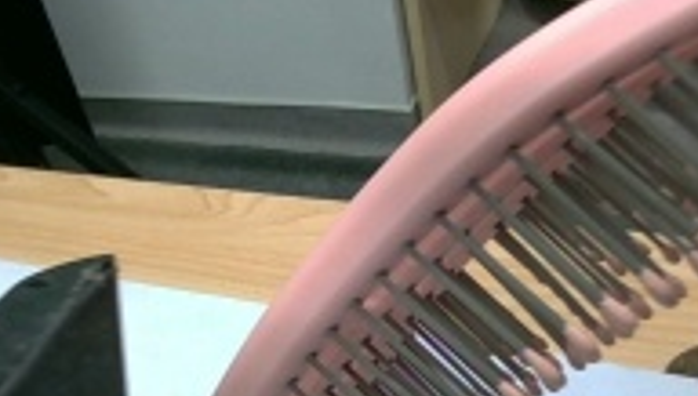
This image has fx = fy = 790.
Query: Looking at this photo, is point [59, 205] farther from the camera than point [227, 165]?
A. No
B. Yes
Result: A. No
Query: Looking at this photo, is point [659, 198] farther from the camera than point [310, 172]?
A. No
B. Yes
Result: A. No
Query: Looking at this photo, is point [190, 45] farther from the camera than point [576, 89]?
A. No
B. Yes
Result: B. Yes
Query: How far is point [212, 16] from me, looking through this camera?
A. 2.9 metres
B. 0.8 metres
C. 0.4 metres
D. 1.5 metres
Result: D. 1.5 metres
